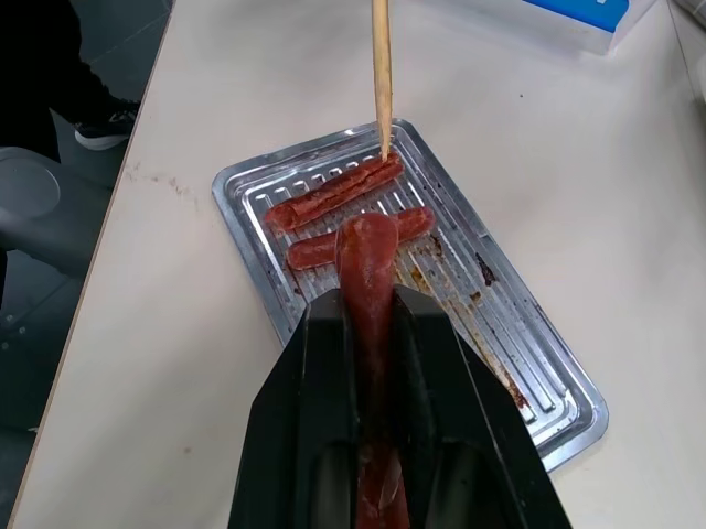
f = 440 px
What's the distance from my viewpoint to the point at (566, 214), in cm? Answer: roughly 27.6 centimeters
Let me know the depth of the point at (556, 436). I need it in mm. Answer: roughly 217 millimeters
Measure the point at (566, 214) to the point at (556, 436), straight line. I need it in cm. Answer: roughly 13.8 centimeters
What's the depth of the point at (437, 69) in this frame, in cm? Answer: roughly 31.7 centimeters
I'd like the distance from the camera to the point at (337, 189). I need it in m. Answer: roughly 0.249 meters
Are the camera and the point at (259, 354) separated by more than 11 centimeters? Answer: yes
